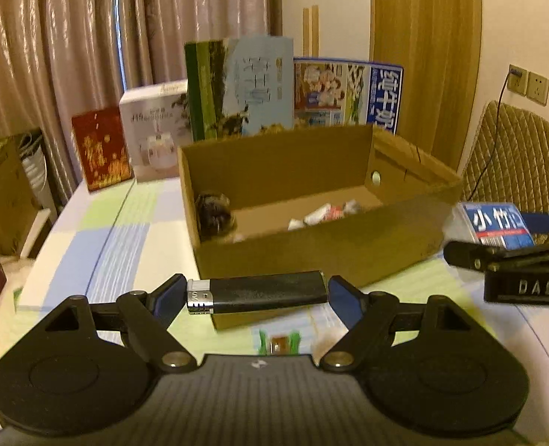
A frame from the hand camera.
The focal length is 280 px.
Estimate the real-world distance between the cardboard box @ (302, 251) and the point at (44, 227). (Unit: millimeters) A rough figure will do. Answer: 1300 millimeters.
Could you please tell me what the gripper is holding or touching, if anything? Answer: A dark, rounded object with a silvery end.
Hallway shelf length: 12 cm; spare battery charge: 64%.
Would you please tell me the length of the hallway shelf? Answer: The hallway shelf is 12 cm long.
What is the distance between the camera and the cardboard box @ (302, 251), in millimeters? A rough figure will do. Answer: 244 millimeters.
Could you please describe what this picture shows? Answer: An open brown box with a few items inside sits on a table, with other boxes and book-like items around it, curtains behind, and a black gripper in the foreground.
